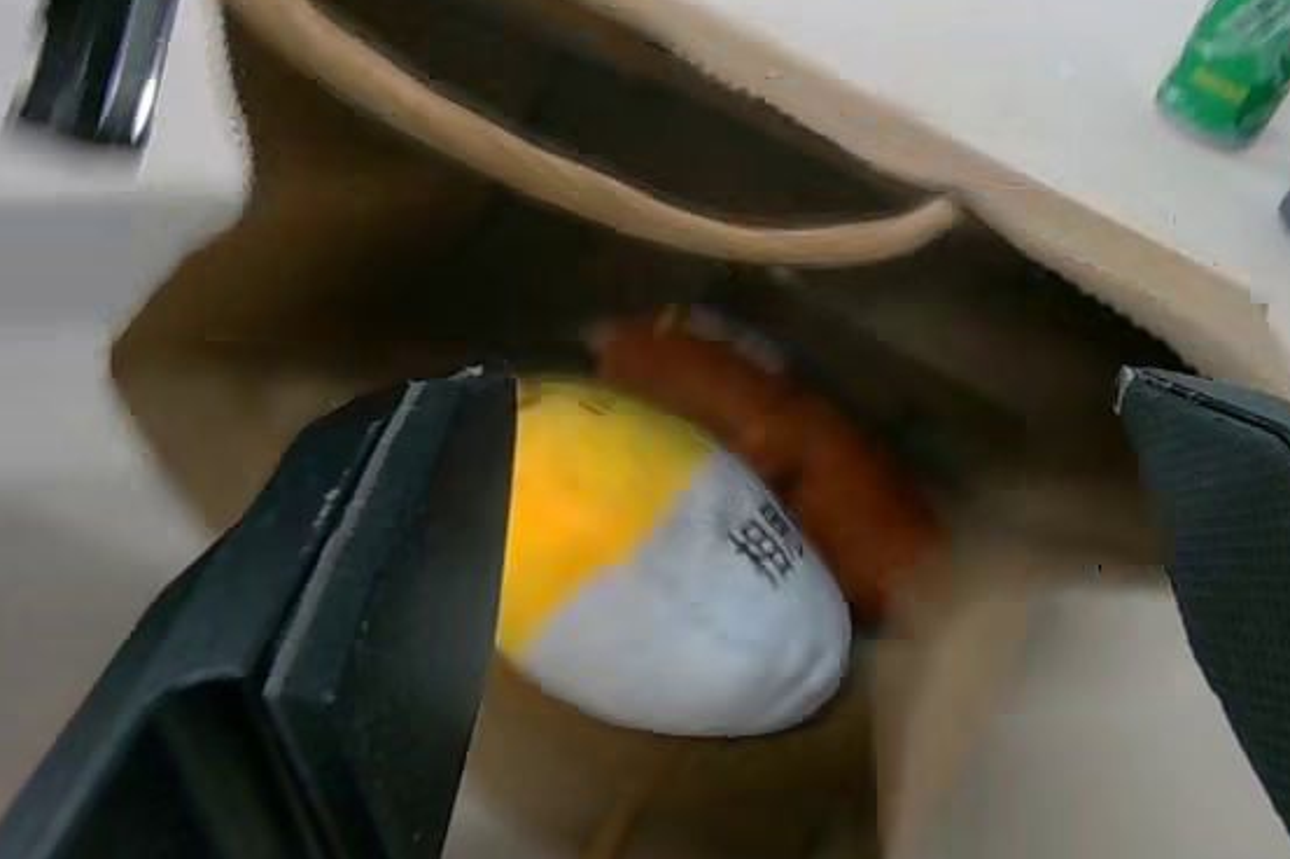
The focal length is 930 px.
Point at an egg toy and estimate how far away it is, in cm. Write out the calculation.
Pixel: (645, 568)
Opposite edges: (664, 734), (693, 427)
Size in the image = sqrt((693 - 664)^2 + (734 - 427)^2) = 308 px
True size ≈ 6.2 cm
Depth = focal length * true size / size in the image = 930 * 6.2 / 308 = 18.7 cm
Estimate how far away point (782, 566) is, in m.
0.183
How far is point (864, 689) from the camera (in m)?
0.191
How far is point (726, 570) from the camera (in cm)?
17.5
